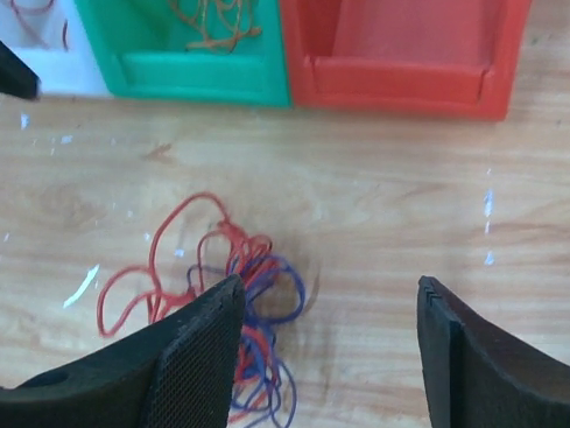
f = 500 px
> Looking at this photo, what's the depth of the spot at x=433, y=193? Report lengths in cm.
28.4 centimetres
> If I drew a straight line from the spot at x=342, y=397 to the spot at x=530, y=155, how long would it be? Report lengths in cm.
17.4 centimetres
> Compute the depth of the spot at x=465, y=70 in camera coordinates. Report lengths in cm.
24.8 centimetres
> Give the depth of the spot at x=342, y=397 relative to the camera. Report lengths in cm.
27.6 centimetres
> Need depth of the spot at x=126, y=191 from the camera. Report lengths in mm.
350 millimetres
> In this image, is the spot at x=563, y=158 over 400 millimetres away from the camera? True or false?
False
